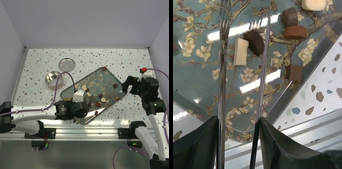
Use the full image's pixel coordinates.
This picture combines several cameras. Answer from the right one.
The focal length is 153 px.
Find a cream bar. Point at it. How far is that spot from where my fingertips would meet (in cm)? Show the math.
Where the fingertips would meet: pixel (238, 120), depth ≈ 14.8 cm
Cream bar: pixel (241, 51), depth ≈ 20.7 cm
Ahead = object depth − fingertip depth = 20.7 − 14.8 = 5.9 cm
Right of the fingertips ≈ 0.0 cm
Down from the fingertips ≈ -8.4 cm
Distance = √(ahead² + right² + down²) = √(5.9² + 0.0² + (-8.4)²) = 10.3 cm
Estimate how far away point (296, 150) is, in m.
0.07
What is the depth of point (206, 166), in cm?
9.8
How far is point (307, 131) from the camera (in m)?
0.27
